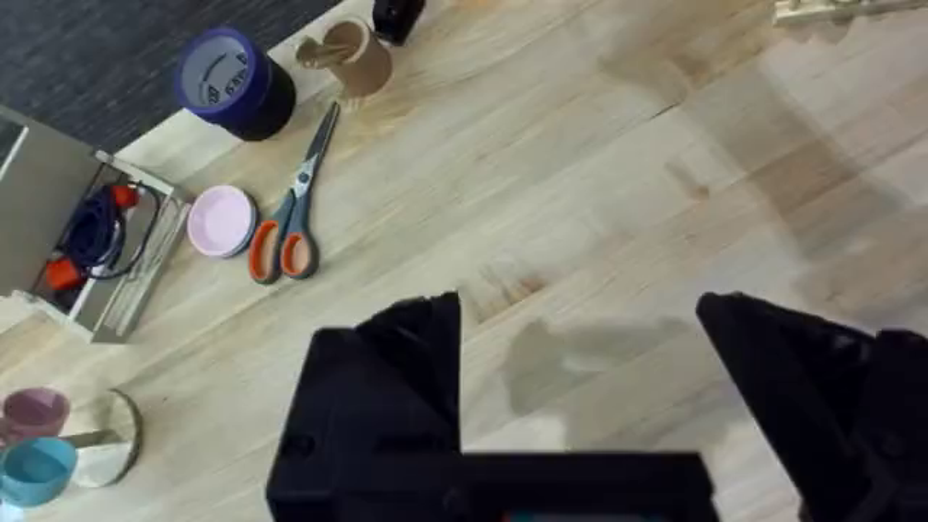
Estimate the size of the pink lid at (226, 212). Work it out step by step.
True size: about 7.8 cm
Edges: (206, 254), (238, 189)
Apparent size = sqrt((238 - 206)^2 + (254 - 189)^2) = 72 px
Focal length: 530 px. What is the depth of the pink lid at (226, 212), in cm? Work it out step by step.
Distance from the camera = focal length * true size / apparent size = 530 * 7.8 / 72 = 57.4 cm
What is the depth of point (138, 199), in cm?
57.2
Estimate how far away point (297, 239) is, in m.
0.552
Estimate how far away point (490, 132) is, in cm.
52.9
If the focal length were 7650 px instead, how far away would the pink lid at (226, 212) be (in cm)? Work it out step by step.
Distance from the camera = focal length * true size / apparent size = 7650 * 7.8 / 72 = 828.8 cm
